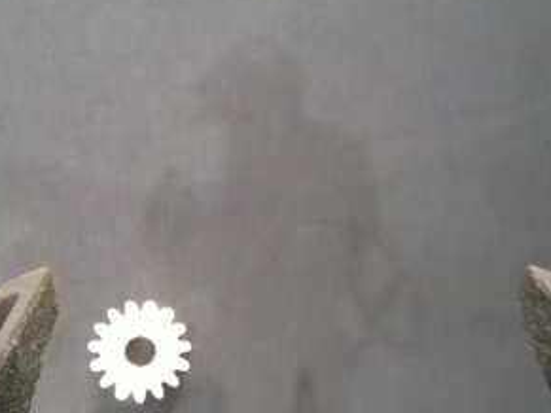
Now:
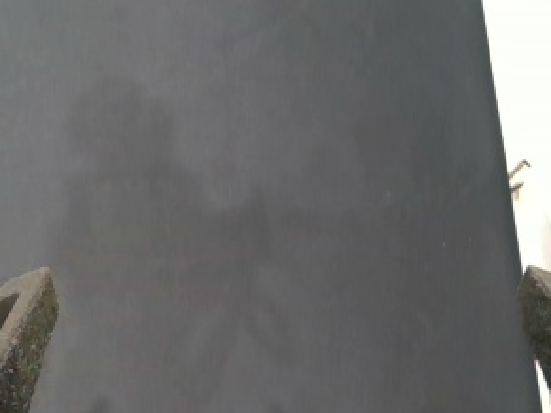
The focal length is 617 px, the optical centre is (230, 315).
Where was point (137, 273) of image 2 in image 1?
[313, 328]
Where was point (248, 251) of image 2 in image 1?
[431, 338]
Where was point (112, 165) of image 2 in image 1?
[322, 210]
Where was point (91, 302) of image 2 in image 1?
[261, 344]
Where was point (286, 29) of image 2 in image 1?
[541, 114]
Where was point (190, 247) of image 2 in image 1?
[374, 317]
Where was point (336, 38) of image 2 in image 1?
out of view
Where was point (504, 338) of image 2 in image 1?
out of view
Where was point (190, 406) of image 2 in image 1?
out of view
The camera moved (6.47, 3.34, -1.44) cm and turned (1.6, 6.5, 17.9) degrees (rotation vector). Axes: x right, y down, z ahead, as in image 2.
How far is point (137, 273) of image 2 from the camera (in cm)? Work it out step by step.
Same point in image 1: (313, 328)
Lens distortion: small
Corrected for the turn = (313, 328) rotated by (-1.6, -6.5, -17.9) degrees = (246, 330)
Shift in x = 246 - 137 = 109 px
Pixels from centre = 246 - 230 = 16 px
Depth = (focal length * move right - pixels from centre * move ahead) / shift = (617 * 6.47 - 16 * (-1.44)) / 109 = (3991.99 - (-23.04)) / 109 = 4015.03 / 109 = 36.8 cm
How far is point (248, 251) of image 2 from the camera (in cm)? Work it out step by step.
Same point in image 1: (431, 338)
Lens distortion: small
Corrected for the turn = (431, 338) rotated by (-1.6, -6.5, -17.9) degrees = (357, 304)
Shift in x = 357 - 248 = 109 px
Pixels from centre = 357 - 230 = 127 px
Depth = (focal length * move right - pixels from centre * move ahead) / shift = (617 * 6.47 - 127 * (-1.44)) / 109 = (3991.99 - (-182.88)) / 109 = 4174.87 / 109 = 38.3 cm
